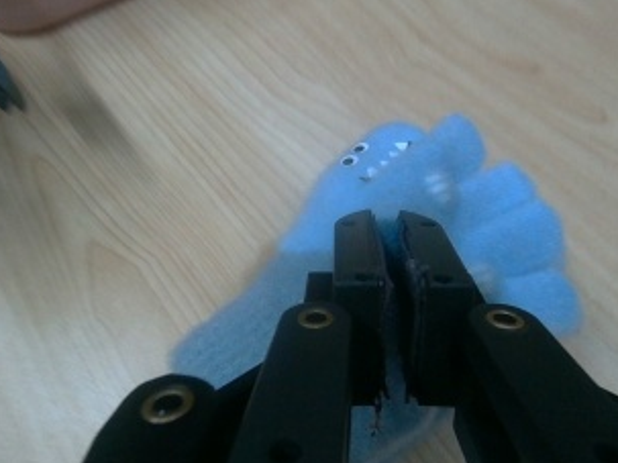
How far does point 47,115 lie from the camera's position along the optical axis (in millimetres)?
227

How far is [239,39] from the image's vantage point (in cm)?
24.3

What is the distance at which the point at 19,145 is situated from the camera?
0.219 meters

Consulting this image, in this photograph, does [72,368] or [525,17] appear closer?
[72,368]

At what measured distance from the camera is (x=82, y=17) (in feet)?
0.848

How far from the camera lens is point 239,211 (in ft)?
0.640

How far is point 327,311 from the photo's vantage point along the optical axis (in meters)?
0.074

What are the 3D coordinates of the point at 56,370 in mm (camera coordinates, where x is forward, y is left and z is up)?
(169, 93, -51)

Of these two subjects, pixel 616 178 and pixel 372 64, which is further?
pixel 372 64

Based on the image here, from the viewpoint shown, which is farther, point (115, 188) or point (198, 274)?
point (115, 188)

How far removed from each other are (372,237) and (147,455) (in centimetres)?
5.5

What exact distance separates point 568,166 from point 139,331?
196mm

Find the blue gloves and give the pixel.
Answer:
(492, 227)

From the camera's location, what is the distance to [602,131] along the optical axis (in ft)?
0.662

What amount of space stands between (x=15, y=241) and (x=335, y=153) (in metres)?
0.143

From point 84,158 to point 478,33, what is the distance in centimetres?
21.2

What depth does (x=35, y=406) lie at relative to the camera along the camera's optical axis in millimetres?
164

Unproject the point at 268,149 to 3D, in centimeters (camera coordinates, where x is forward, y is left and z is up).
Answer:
(20.9, 1.9, 3.8)
